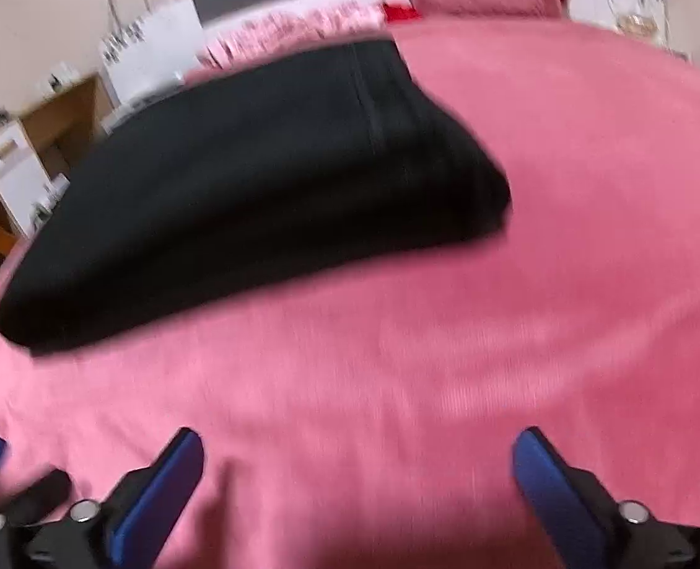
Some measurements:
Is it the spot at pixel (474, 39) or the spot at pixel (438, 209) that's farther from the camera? the spot at pixel (474, 39)
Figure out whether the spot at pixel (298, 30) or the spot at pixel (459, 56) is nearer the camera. the spot at pixel (459, 56)
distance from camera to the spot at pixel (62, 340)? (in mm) 165 millimeters
